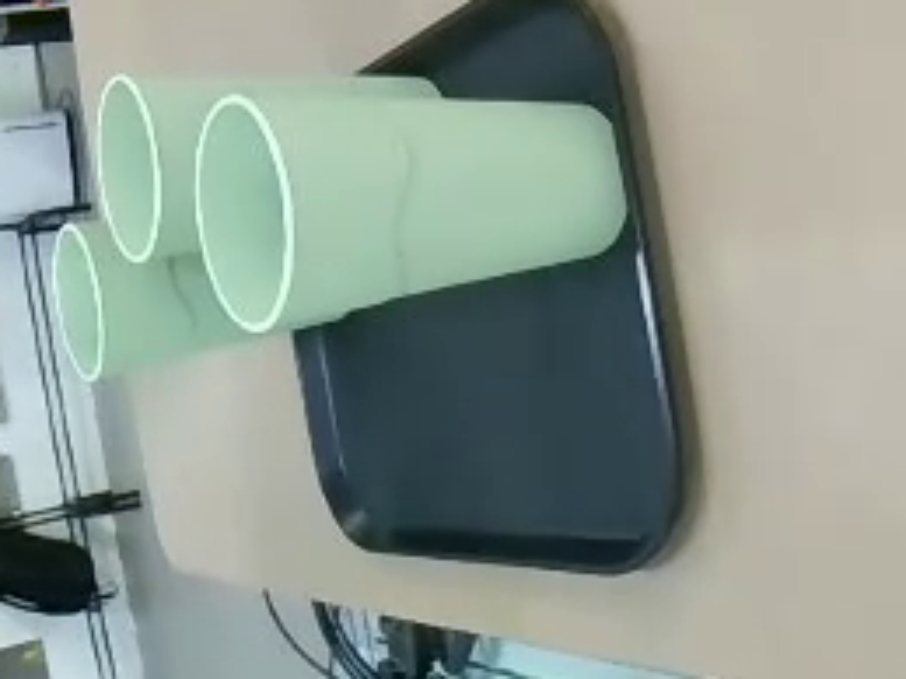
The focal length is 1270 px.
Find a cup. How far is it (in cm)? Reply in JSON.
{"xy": [341, 208], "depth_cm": 42.7}
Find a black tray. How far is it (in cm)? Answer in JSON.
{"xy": [491, 421], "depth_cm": 62.5}
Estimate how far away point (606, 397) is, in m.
0.539
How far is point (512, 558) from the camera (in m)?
0.616
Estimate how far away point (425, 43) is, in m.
0.580
